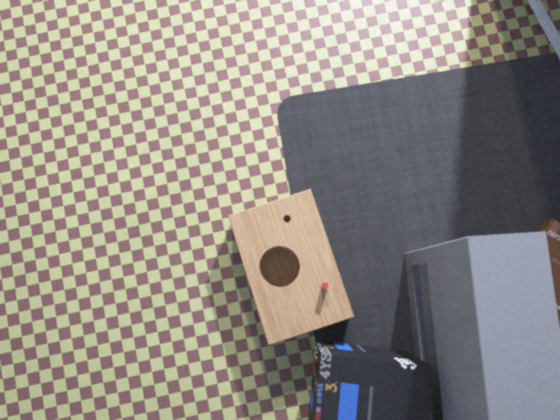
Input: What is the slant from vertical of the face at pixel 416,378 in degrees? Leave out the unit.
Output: 90
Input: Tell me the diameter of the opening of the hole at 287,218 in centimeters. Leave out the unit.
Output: 0.6
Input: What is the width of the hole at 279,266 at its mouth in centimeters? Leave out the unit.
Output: 3.0
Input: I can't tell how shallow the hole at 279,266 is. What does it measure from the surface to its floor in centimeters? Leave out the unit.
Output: 2.4
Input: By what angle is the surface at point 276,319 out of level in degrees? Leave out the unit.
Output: 0
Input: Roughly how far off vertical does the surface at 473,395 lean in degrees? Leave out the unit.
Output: 0
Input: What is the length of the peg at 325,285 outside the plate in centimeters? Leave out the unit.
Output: 0.9
